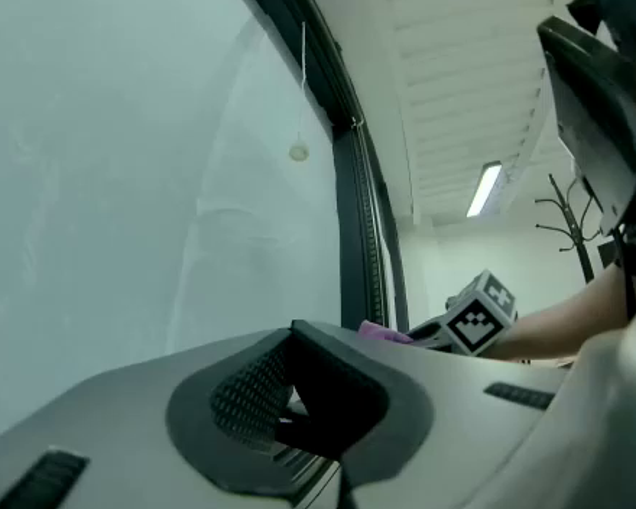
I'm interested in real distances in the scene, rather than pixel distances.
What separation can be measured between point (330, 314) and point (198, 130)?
36.7 centimetres

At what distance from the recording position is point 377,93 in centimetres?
119.6

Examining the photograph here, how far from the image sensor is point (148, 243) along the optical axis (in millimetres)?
116

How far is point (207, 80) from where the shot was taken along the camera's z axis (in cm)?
17.3

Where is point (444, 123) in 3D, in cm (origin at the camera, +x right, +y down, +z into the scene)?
(108.1, -103.8, 150.7)

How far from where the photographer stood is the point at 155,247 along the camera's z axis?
4.75 inches

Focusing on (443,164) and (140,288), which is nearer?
(140,288)

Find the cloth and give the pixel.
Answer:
(382, 330)

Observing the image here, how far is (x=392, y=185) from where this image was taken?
83.28 inches

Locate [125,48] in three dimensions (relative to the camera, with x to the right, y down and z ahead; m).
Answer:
(-0.148, -0.159, 0.084)

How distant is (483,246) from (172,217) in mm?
3469

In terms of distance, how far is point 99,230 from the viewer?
0.086 metres

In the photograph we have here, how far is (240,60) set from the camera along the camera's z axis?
0.230 metres

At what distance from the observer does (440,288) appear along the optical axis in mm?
2660

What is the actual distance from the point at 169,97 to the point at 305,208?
10.44 inches

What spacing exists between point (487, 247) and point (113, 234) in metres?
3.532

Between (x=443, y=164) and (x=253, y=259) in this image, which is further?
(x=443, y=164)
